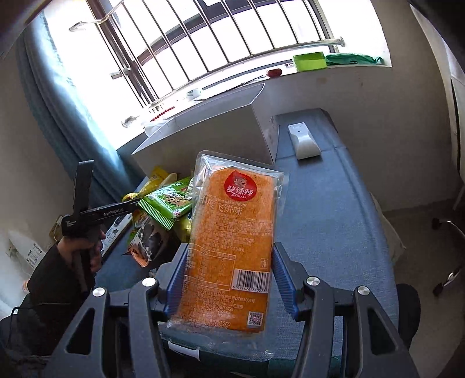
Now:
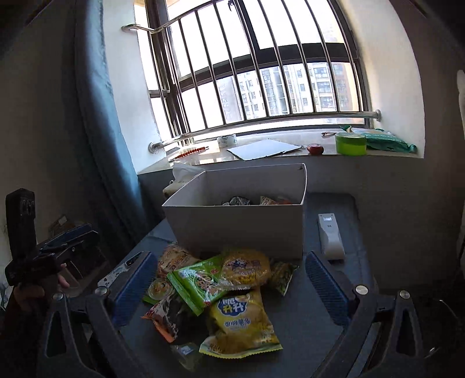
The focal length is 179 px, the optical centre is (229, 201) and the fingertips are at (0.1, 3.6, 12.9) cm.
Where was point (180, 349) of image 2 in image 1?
[157, 272]
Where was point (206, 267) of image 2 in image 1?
[176, 186]
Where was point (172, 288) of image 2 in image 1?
[145, 214]
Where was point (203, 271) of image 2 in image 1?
[172, 190]
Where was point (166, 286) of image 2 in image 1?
[142, 215]
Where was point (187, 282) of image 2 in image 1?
[156, 201]
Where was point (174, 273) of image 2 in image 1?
[144, 198]
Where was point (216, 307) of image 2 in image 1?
[187, 219]
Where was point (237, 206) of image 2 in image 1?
[195, 125]
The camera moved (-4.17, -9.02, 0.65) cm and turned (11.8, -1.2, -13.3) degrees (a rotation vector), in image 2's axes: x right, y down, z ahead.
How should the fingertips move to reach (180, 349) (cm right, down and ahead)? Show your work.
Match in image 1: (157, 272)
Lens distortion: too large to triangulate
Depth by eye ≈ 16.1 cm
Right of the camera ≈ -6.1 cm
Down from the camera ≈ 18.7 cm
Offset = (right, down, depth) - fingertips = (-6.1, 18.7, 16.1) - (0.1, 3.6, 12.9) = (-6.2, 15.1, 3.2) cm
Between the fingers? no
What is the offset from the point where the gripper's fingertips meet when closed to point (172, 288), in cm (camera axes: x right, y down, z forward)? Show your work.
Match in image 1: (145, 214)
Lens distortion: too large to triangulate
Depth by eye ≈ 25.4 cm
Right of the camera ≈ -9.2 cm
Down from the camera ≈ 14.1 cm
Offset = (right, down, depth) - fingertips = (-9.2, 14.1, 25.4) - (0.1, 3.6, 12.9) = (-9.3, 10.5, 12.5) cm
Between the fingers? no
